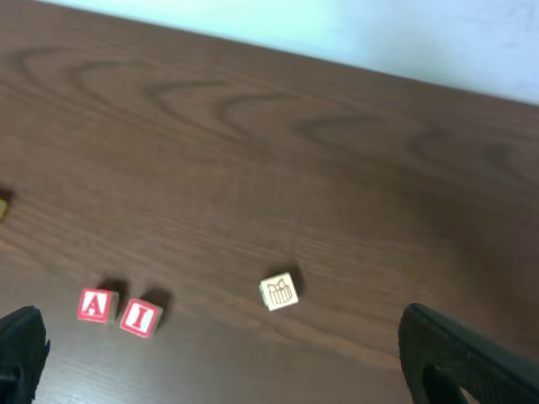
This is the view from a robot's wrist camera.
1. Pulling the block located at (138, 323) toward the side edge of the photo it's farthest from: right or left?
right
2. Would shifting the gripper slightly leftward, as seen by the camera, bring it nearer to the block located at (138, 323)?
yes
